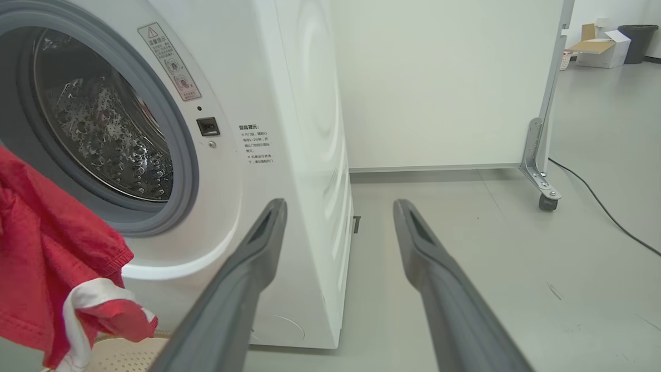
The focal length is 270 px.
Distance of the spot at pixel (611, 204) from camera < 190 cm? Yes.
Which lies at the greater depth: the spot at pixel (586, 127) or the spot at pixel (24, 95)? spot at pixel (586, 127)
what is the distance from camera to the spot at pixel (43, 120) minus the distance to the spot at pixel (39, 221)
Measure in cm. Leave out the unit. 18.2
The spot at pixel (609, 289) is less than 100 cm from camera, true? Yes.
How far into the scene is the spot at pixel (443, 316), counting from the camera? Measure in cm. Leave out the unit. 6.5
